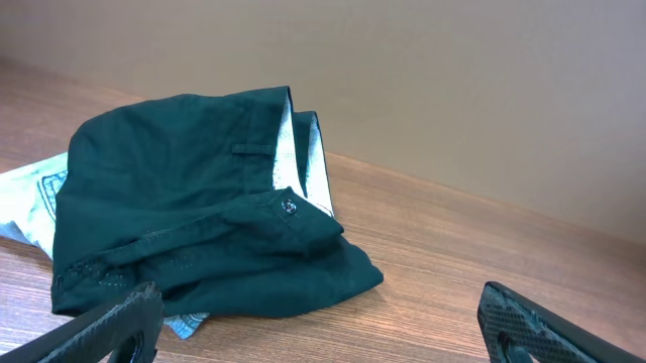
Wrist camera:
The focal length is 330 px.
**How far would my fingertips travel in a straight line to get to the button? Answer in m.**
Right now, the button is 0.206m from the gripper tips.

